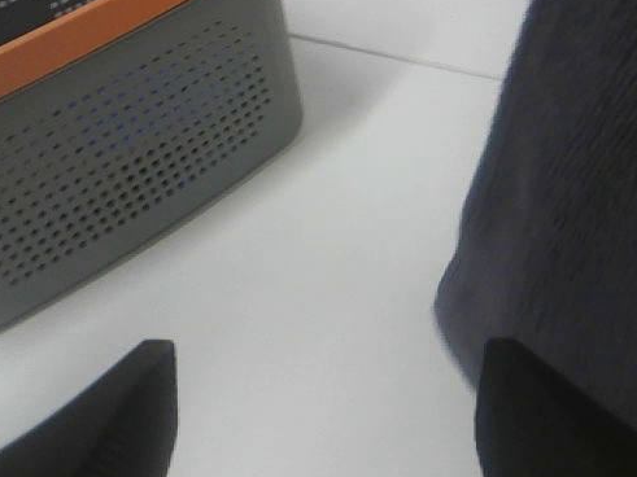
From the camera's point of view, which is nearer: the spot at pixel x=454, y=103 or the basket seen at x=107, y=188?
Pretty sure it's the basket seen at x=107, y=188.
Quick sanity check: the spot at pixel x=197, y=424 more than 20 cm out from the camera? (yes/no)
Yes
